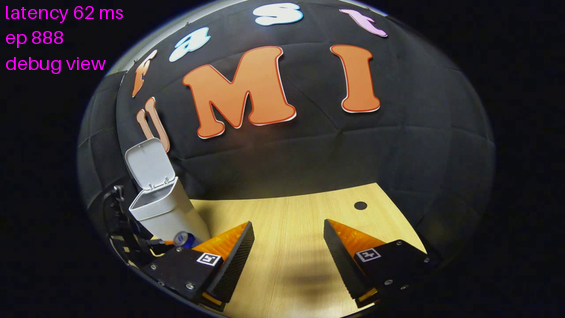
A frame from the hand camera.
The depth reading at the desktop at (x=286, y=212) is 60.1 cm.
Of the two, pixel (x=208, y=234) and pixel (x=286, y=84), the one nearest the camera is pixel (x=286, y=84).
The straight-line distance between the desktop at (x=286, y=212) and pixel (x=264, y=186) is 16.8 cm.
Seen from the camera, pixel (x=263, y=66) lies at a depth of 35.4 cm.
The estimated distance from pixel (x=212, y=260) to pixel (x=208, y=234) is 62.0 cm.
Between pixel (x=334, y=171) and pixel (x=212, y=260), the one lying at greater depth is pixel (x=334, y=171).
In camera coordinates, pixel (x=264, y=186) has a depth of 64.2 cm.
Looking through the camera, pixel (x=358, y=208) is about 51.8 cm away.
